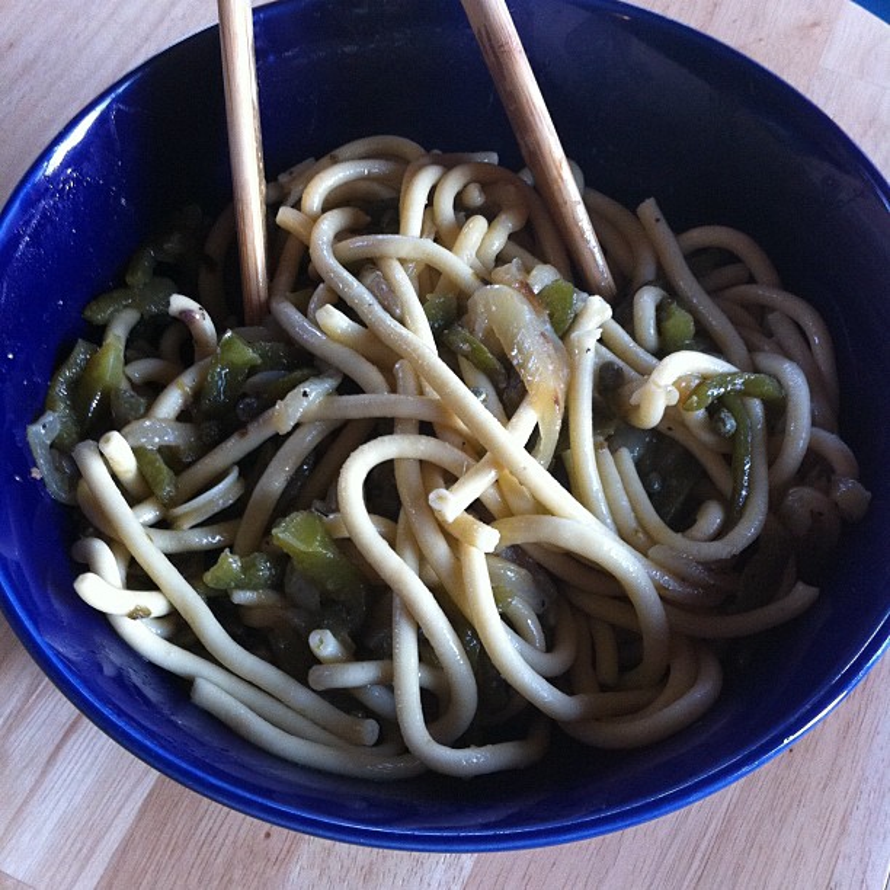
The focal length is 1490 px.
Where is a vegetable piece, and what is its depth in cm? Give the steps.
Position in the image: (323, 566)
Edges: (288, 515), (361, 624)
Size in the image = sqrt((361 - 288)^2 + (624 - 515)^2) = 131 px
Real size: about 2.5 cm
Depth = focal length * real size / size in the image = 1490 * 2.5 / 131 = 28.4 cm
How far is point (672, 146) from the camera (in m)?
0.333
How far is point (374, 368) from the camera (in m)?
0.303
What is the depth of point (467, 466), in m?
0.291
